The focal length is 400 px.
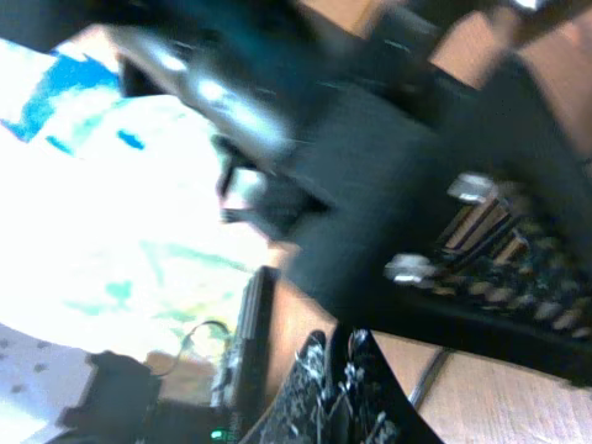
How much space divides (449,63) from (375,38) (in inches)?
10.79

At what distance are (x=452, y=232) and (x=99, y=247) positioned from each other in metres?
1.182

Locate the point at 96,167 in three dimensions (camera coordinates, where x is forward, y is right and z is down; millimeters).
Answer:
(925, -438, -122)

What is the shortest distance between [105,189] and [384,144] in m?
1.008

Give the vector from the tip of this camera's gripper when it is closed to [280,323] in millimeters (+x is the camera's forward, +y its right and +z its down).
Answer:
(339, -24, 75)

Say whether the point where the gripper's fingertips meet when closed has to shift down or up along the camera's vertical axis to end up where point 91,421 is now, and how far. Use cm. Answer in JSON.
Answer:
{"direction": "down", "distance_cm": 12.2}

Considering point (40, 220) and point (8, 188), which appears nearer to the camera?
point (8, 188)

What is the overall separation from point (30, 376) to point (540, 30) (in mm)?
383

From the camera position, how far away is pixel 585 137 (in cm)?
17.4

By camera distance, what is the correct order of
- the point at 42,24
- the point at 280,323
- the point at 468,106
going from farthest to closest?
the point at 280,323, the point at 42,24, the point at 468,106

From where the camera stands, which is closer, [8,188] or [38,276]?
[8,188]

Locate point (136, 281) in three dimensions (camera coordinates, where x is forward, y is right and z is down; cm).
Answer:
(122.8, -46.8, 17.7)

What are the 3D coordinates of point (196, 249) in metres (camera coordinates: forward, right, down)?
(1.118, -0.266, 0.075)

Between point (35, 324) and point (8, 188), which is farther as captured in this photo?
point (35, 324)

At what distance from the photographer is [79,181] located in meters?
0.958

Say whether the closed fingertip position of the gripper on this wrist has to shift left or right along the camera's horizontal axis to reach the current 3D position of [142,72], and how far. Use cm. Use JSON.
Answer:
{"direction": "left", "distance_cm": 6.4}

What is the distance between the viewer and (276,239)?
0.098m

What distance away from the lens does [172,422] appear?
14.65 inches

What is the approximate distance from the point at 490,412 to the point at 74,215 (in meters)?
1.072

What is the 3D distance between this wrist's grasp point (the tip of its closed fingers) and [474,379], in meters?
0.123

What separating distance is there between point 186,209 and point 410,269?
3.209 ft

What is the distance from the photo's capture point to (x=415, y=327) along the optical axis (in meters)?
0.083

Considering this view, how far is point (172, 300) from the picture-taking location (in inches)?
50.85

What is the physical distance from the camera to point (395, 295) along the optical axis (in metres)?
0.081

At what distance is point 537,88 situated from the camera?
0.069m

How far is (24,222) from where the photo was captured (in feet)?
3.428

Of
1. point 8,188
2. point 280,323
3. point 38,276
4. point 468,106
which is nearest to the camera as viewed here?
point 468,106
